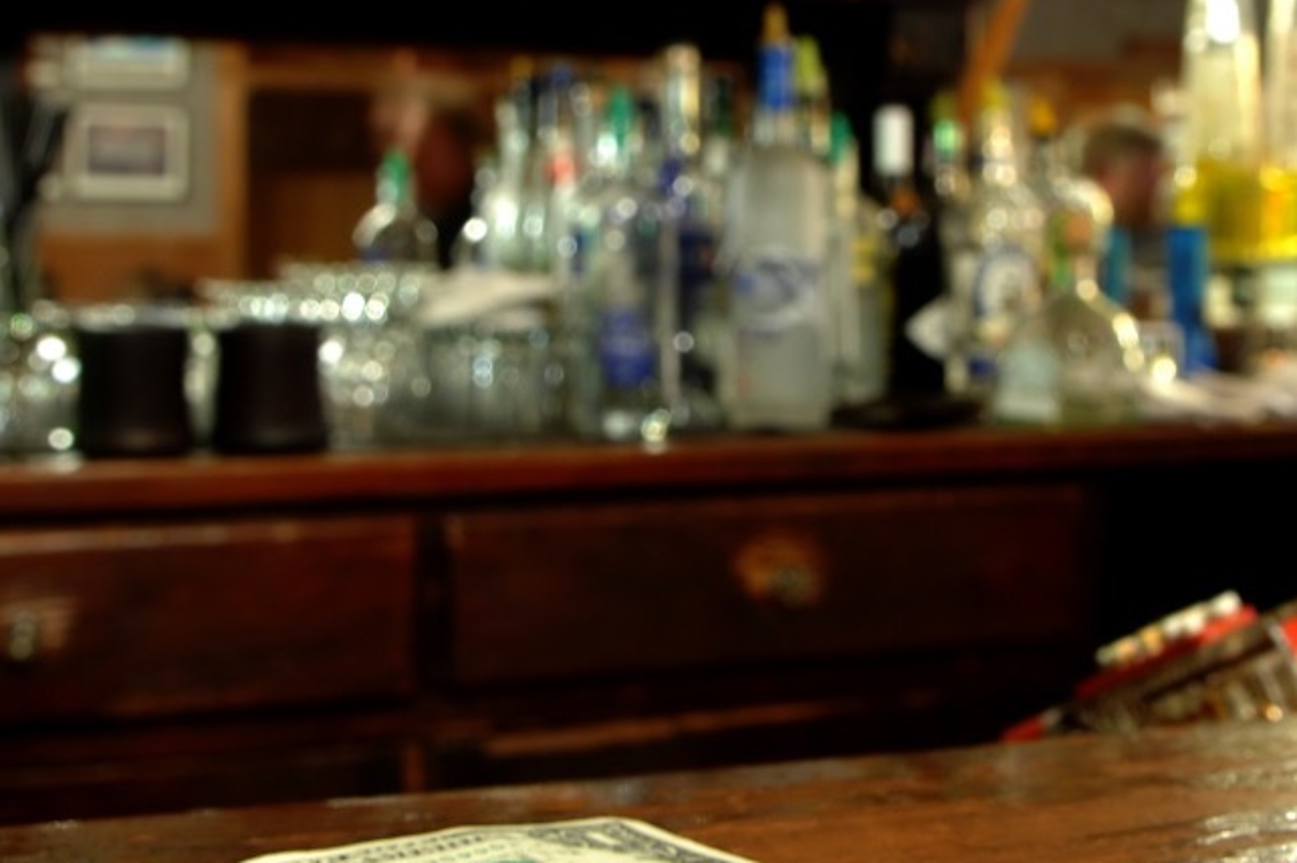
Operator: I want to know how far pixel column 678, row 642 is from the black cup @ column 132, row 388. Measure in cm. Leave out the unit.
Robot: 43
Operator: how far away is pixel column 525, row 640 from the camera in this shot
Measure in cm. Leave out the unit.
Robot: 167
Operator: If I drew a straight line from pixel column 531, row 238 to pixel column 747, row 722, how long would it be, in cm? Leave out the unit.
Robot: 50
Operator: Depth to the black cup @ column 132, row 388, please. Measure in cm. Leave out the unit.
Robot: 164
Operator: What distance separates pixel column 678, row 642 from the camera, in cm? Leave out the unit.
Robot: 170
Operator: Pixel column 531, row 238 vs pixel column 747, row 722: is the first one nearer the camera?
Robot: No.
